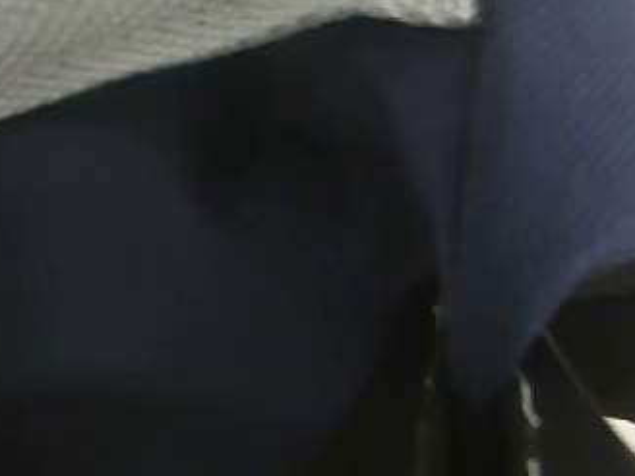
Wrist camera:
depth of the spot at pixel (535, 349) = 10.3 cm
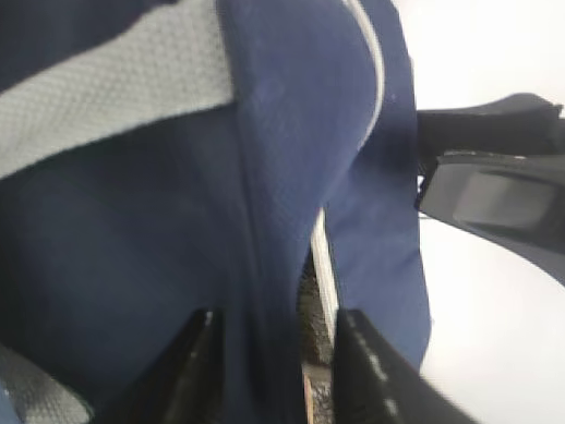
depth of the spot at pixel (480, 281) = 66.2 cm
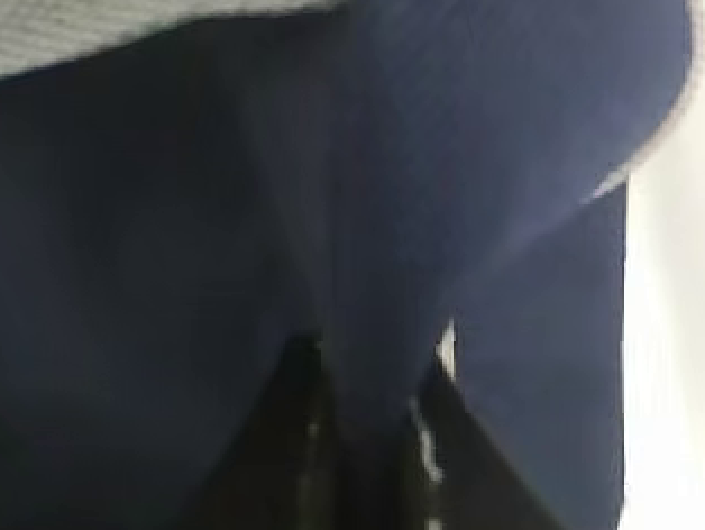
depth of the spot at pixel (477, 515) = 8.5 cm
